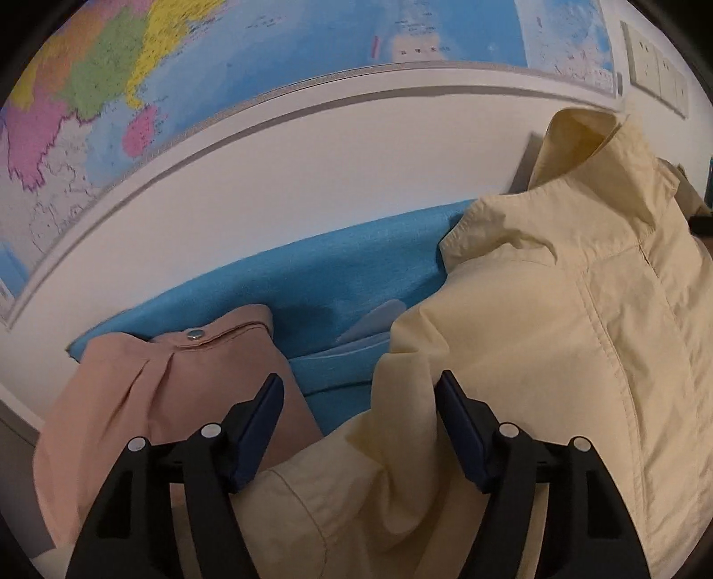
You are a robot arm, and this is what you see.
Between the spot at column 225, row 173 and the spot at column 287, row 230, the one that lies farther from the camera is the spot at column 287, row 230.
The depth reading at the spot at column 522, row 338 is 10.5 centimetres.
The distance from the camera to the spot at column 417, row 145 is 16.9 centimetres.
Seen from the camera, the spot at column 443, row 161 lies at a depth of 17.9 centimetres.
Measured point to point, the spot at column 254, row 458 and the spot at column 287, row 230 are 16.6 centimetres apart.
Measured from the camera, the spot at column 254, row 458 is 7.3 centimetres away.
